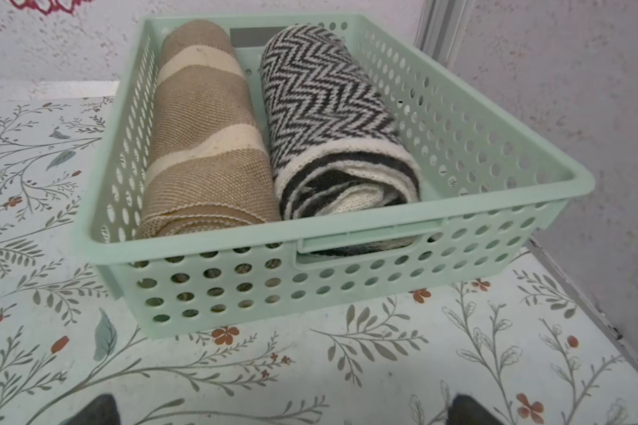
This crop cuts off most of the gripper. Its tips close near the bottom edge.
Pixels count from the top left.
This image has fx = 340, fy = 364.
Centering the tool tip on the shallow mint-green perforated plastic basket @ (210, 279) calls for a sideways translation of 4 cm left.
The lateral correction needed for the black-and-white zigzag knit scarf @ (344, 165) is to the right.
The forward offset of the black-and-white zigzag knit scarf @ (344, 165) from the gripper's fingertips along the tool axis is 12 cm.
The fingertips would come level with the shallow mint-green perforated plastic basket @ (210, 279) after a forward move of 7 cm.
